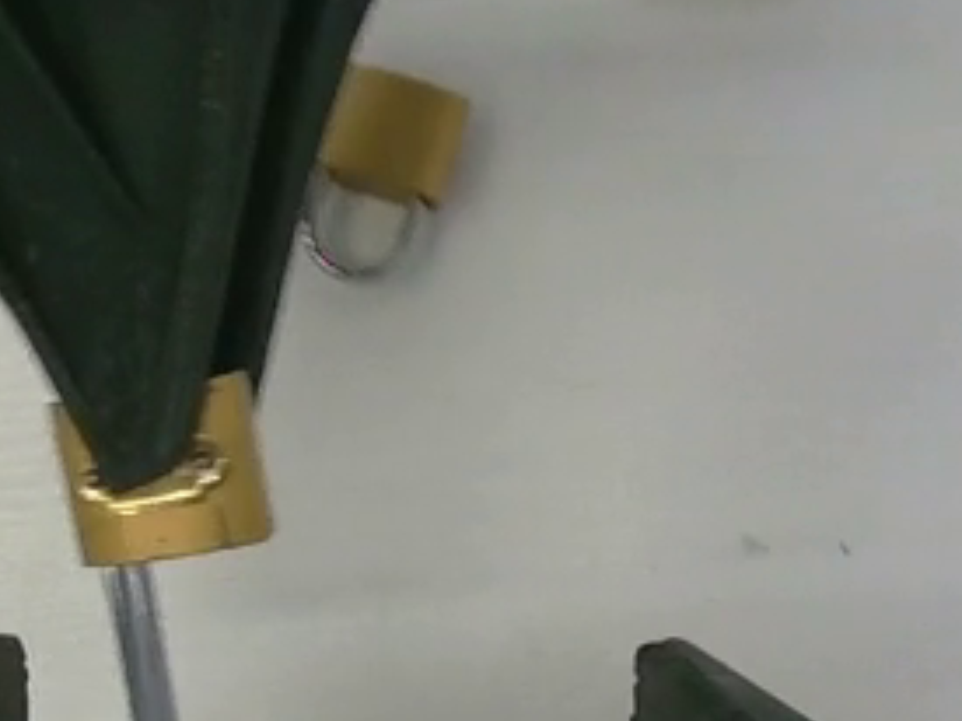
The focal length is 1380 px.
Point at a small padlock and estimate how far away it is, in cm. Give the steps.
Position in the image: (397, 138)
Edges: (353, 278), (414, 77)
Apparent span = sqrt((414 - 353)^2 + (278 - 77)^2) = 210 px
Physical span ≈ 5.6 cm
Distance from the camera = focal length * physical span / apparent span = 1380 * 5.6 / 210 = 36.8 cm
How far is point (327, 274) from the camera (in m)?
0.36
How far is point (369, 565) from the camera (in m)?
0.35
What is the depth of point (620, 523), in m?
0.35
